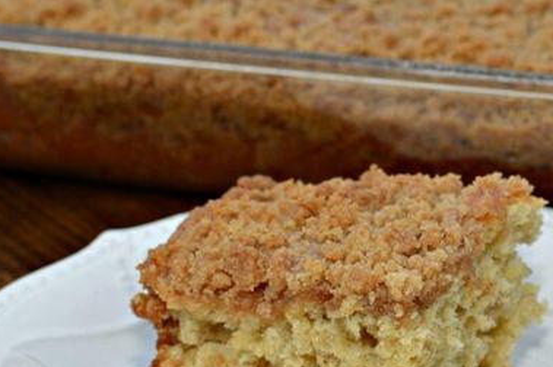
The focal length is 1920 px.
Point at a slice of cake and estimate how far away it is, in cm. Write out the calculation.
Pixel: (343, 318)
Opposite edges: (159, 350), (533, 286)
Size in the image = √((533 - 159)² + (350 - 286)²) = 379 px
Actual size ≈ 8.7 cm
Depth = focal length · actual size / size in the image = 1920 · 8.7 / 379 = 44.1 cm
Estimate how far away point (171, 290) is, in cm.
43.6
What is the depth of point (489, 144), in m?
0.519
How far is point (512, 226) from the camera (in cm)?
44.9
